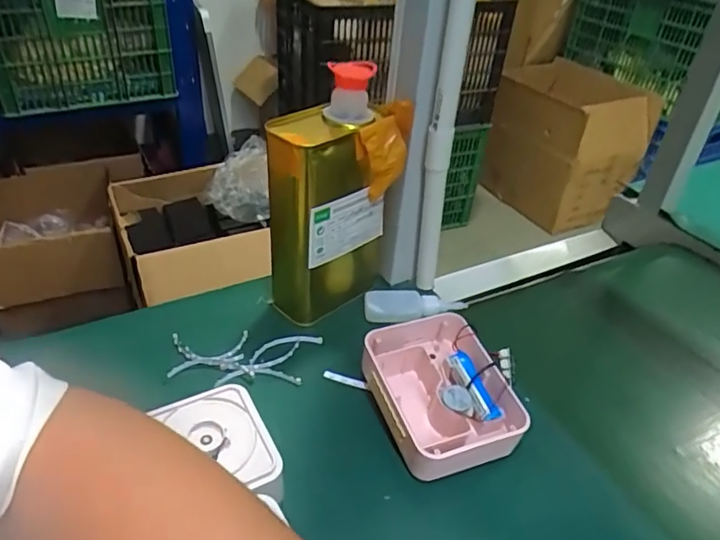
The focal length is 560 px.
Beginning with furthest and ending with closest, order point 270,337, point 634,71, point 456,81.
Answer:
point 634,71, point 270,337, point 456,81

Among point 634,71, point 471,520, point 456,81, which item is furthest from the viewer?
point 634,71

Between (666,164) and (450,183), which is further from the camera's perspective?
(450,183)

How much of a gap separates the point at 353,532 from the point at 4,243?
1.351 meters

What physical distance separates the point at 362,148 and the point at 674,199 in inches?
20.41

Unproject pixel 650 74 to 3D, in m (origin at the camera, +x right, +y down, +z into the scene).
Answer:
(1.012, -0.683, 2.003)

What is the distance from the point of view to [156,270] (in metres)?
1.257

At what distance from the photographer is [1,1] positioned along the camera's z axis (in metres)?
1.211

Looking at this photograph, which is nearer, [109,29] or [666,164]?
[666,164]

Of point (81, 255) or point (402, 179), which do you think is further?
point (81, 255)

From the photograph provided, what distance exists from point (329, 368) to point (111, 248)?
3.414ft

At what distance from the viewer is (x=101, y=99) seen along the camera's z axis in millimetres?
1383

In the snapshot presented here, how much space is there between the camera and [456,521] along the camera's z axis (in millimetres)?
423

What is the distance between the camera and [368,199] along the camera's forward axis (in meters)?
0.536

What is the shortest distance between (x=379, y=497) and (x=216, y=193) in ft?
3.774

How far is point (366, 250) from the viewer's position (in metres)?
0.597

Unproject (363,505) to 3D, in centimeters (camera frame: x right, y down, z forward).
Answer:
(0.3, 18.1, 43.1)

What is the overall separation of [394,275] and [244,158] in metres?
1.058

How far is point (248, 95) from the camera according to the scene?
2123 mm

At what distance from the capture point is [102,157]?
1.609 metres

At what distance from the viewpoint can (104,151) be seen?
1.593m

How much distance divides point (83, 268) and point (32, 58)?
51.4 centimetres

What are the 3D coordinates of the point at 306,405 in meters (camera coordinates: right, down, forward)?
(-0.049, 0.122, 0.504)
